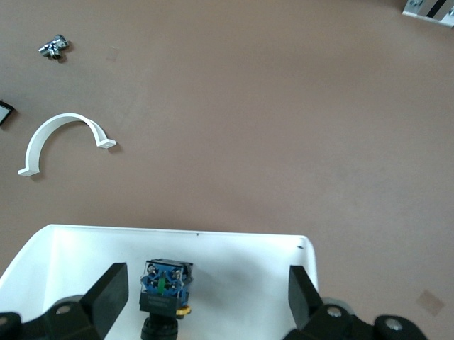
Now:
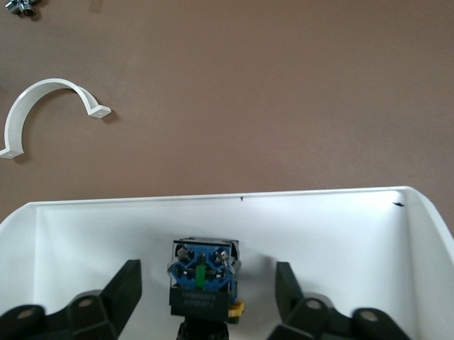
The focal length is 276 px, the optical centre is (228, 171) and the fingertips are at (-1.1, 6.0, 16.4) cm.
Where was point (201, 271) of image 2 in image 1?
[162, 282]
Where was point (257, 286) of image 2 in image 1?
[203, 296]
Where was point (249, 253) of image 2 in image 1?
[199, 273]
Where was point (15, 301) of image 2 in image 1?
[33, 296]
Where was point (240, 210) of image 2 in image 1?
[196, 242]
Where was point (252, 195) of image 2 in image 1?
[204, 232]
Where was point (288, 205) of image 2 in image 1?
[228, 242]
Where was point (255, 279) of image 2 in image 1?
[202, 291]
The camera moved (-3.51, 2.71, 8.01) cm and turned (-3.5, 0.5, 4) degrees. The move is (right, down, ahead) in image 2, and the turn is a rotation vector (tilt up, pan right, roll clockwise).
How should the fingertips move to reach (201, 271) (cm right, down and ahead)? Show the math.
Match in image 1: (162, 282)
Lens distortion: small
Without the rotation = (162, 282) rotated by (3.5, -0.5, -4) degrees = (168, 267)
Parallax in x = 168 - 201 = -33 px
Pixels from centre = 168 - 228 = -60 px
Depth = (focal length * move right - pixels from centre * move ahead) / parallax = (276 * (-3.51) - (-60) * 8.01) / (-33) = (-968.76 - (-480.6)) / (-33) = -488.16 / (-33) = 14.8 cm
Right of the camera = (x - centre x) * depth / focal length = (201 - 228) * 14.8 / 276 = -1.4 cm
Down from the camera = (y - centre y) * depth / focal length = (271 - 171) * 14.8 / 276 = 5.4 cm
Offset = (right, down, depth) - fingertips = (-1.4, 5.4, 14.8) - (-1.1, 6.0, 16.4) = (-0.3, -0.6, -1.6) cm
Between the fingers? yes
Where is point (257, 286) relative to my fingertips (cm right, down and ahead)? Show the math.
Match in image 1: (203, 296)
Lens distortion: small
Without the rotation = (203, 296) rotated by (3.5, -0.5, -4) degrees = (209, 278)
Parallax in x = 209 - 257 = -48 px
Pixels from centre = 209 - 228 = -19 px
Depth = (focal length * move right - pixels from centre * move ahead) / parallax = (276 * (-3.51) - (-19) * 8.01) / (-48) = (-968.76 - (-152.19)) / (-48) = -816.57 / (-48) = 17.0 cm
Right of the camera = (x - centre x) * depth / focal length = (257 - 228) * 17.0 / 276 = 1.8 cm
Down from the camera = (y - centre y) * depth / focal length = (286 - 171) * 17.0 / 276 = 7.1 cm
Offset = (right, down, depth) - fingertips = (1.8, 7.1, 17.0) - (-1.1, 6.0, 16.4) = (2.9, 1.1, 0.6) cm
Between the fingers? maybe
